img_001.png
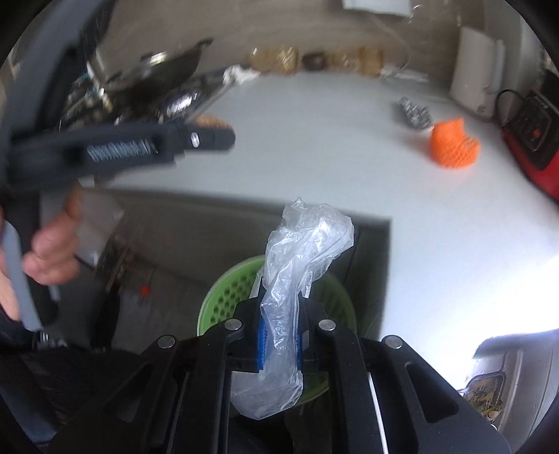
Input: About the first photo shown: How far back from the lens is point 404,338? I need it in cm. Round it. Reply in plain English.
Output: The z-distance from the camera to point 404,338 is 15 centimetres.
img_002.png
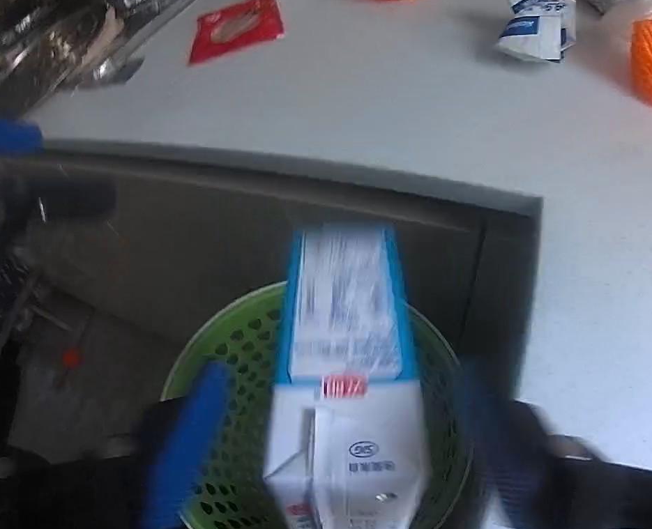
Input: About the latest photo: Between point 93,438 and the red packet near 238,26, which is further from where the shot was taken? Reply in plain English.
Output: From the camera's viewpoint, the farther of the red packet near 238,26 and point 93,438 is point 93,438.
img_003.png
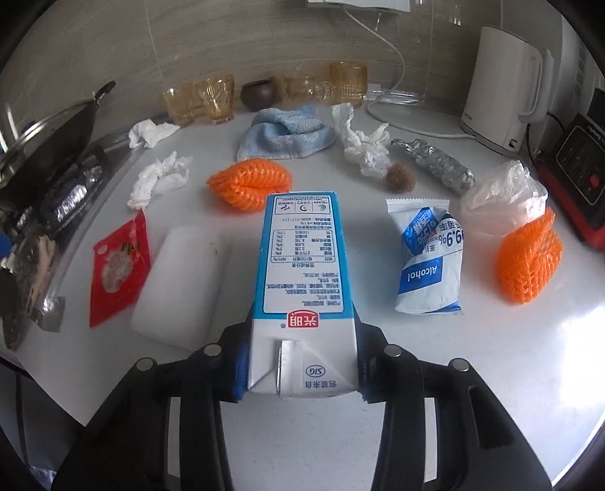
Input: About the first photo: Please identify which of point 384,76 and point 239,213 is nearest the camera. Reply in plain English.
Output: Of point 384,76 and point 239,213, the lower depth value goes to point 239,213.
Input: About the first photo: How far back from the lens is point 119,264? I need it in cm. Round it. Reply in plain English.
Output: The camera sees point 119,264 at a depth of 104 centimetres.
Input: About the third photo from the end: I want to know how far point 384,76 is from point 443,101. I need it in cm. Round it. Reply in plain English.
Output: Straight-line distance, point 384,76 to point 443,101: 19 centimetres.
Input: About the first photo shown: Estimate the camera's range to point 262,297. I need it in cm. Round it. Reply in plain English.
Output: By my estimate, point 262,297 is 10 centimetres from the camera.
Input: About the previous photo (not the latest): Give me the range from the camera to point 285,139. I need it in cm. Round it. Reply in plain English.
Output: The image puts point 285,139 at a depth of 27 centimetres.
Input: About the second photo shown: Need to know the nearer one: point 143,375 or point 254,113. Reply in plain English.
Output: Out of point 143,375 and point 254,113, closest to the camera is point 254,113.
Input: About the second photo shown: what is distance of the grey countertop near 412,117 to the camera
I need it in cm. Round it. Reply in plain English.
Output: From where the picture was taken, the grey countertop near 412,117 is about 26 centimetres away.
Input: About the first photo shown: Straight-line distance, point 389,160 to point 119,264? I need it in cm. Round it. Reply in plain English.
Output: The distance from point 389,160 to point 119,264 is 140 centimetres.
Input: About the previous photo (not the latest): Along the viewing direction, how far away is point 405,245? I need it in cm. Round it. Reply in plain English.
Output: The depth at point 405,245 is 31 centimetres.
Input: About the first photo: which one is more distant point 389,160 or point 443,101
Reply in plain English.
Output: Of point 389,160 and point 443,101, the more distant from the viewpoint is point 443,101.
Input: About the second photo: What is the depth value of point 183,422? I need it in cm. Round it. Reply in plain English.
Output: By my estimate, point 183,422 is 10 centimetres from the camera.
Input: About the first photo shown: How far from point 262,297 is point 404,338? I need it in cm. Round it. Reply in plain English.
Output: The vector from point 404,338 to point 262,297 has a length of 14 centimetres.
